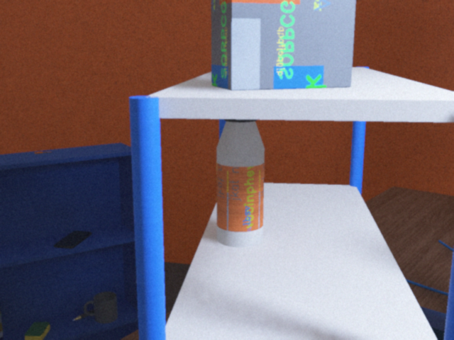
how far away is the bottle at pixel column 240, row 184 from the camera in this shot -> 47.2 centimeters
Depth of pixel column 12, row 77 from the viewer? -> 319.1 centimeters
Find the depth of pixel column 399, row 265. -> 85.5 centimeters
What distance separates pixel column 444, row 93 from the camera? -> 30.6 centimeters
How far into the scene is pixel column 358, row 123, counting from the camera? -> 67.5 centimeters
Find the depth of pixel column 337, row 84. -> 34.1 centimeters
Is it pixel column 441, row 240 or pixel column 45, row 176 that's closer to the camera? -> pixel column 441, row 240
Estimate, in the real 3D scene, the distance from the bottle at pixel column 240, row 184 to pixel column 441, row 240. -> 63.1 centimeters
